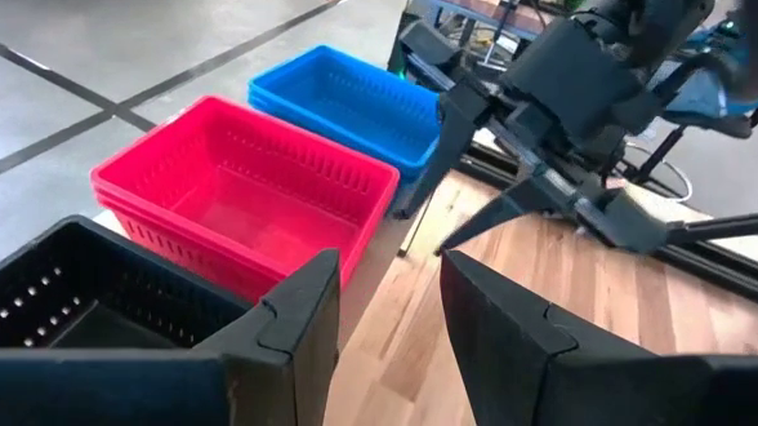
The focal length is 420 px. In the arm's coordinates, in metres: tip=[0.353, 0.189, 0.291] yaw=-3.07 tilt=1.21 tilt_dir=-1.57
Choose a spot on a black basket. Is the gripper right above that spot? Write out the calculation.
Black basket: at (97, 340)
Where the gripper would land: below the image
Error right in the image ≈ -0.129 m
Error up in the image ≈ 0.049 m
Image right, in the arm's axes = (cos(yaw), sin(yaw)) = (cos(-3.07), sin(-3.07)) = (-0.997, -0.072)
Image up, in the arm's axes = (-sin(yaw), cos(yaw)) = (0.072, -0.997)
Move = error right × image right + error up × image up = -0.129 × (-0.997, -0.072) + 0.049 × (0.072, -0.997) = (0.132, -0.040) m
New position = tip + move = (0.353, 0.189) + (0.132, -0.040) = (0.485, 0.149) m
Distance to move = √(0.132² + (-0.040)²) = 0.138 m
Lined up (within 0.02 m)? 0.138 ≥ 0.02, so no
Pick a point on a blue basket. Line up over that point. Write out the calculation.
Blue basket: at (335, 96)
Where the gripper would land: below the image
Error right in the image ≈ -0.013 m
Error up in the image ≈ 0.318 m
Image right, in the arm's axes = (cos(yaw), sin(yaw)) = (cos(-3.07), sin(-3.07)) = (-0.997, -0.072)
Image up, in the arm's axes = (-sin(yaw), cos(yaw)) = (0.072, -0.997)
Move = error right × image right + error up × image up = -0.013 × (-0.997, -0.072) + 0.318 × (0.072, -0.997) = (0.036, -0.316) m
New position = tip + move = (0.353, 0.189) + (0.036, -0.316) = (0.389, -0.127) m
Distance to move = √(0.036² + (-0.316)²) = 0.318 m
Lined up already (within 0.02 m)? 0.318 ≥ 0.02, so no
